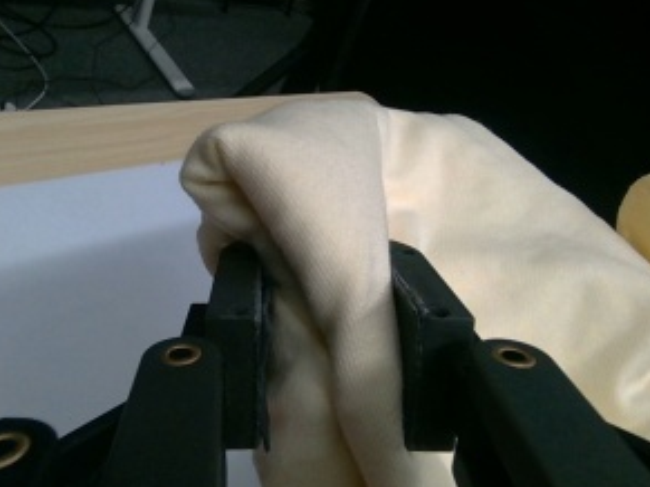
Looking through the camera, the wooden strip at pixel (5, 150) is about 13.7 inches away.
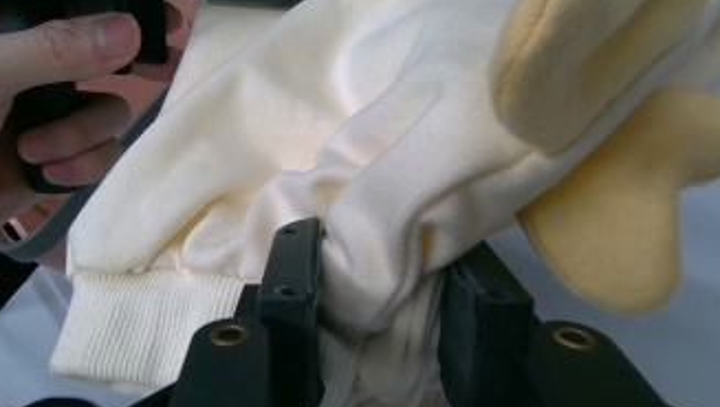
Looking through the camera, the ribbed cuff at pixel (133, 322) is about 4.5 inches away.
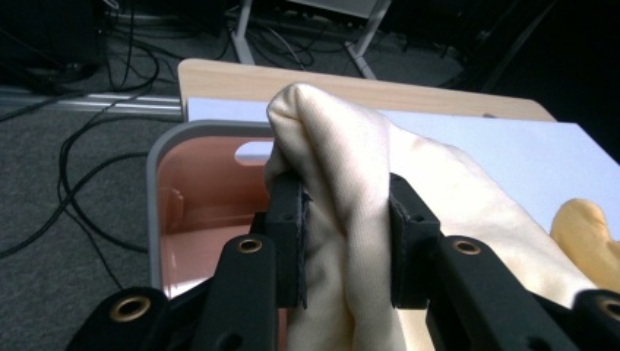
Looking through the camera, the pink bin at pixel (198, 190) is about 9.0 inches away.
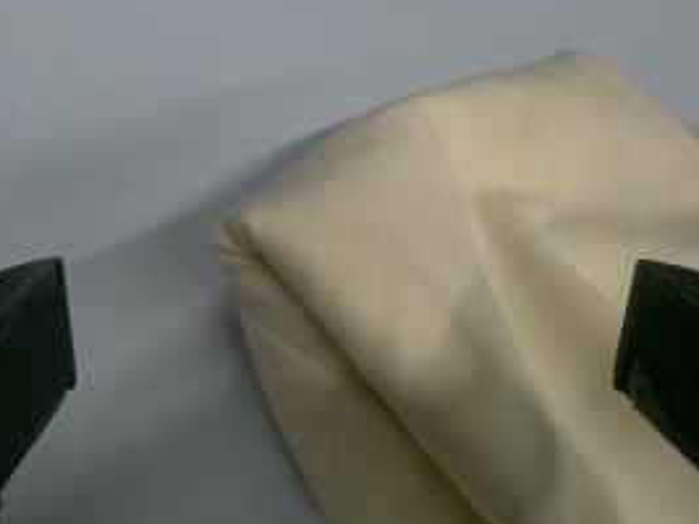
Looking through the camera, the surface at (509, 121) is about 6.8 inches away.
